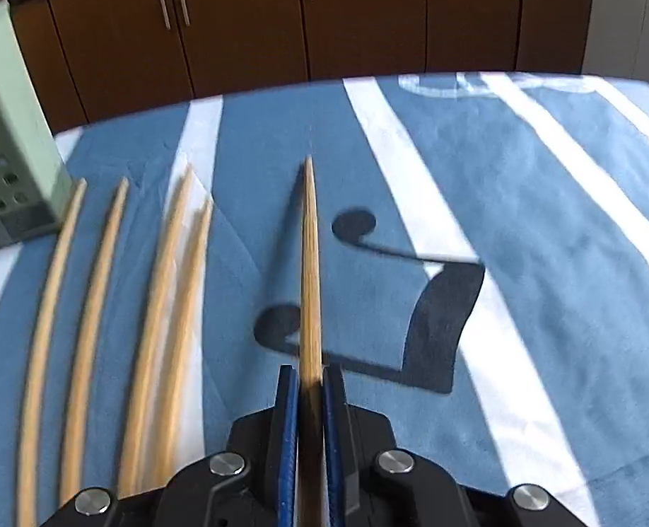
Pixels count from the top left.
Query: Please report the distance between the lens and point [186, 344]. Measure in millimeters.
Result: 171 mm
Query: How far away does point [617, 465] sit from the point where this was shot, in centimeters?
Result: 12.0 cm
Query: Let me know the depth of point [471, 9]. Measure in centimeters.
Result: 121.9 cm
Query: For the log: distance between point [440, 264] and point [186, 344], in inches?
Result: 4.6 in
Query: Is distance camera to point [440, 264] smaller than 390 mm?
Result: yes
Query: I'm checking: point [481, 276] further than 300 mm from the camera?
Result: no
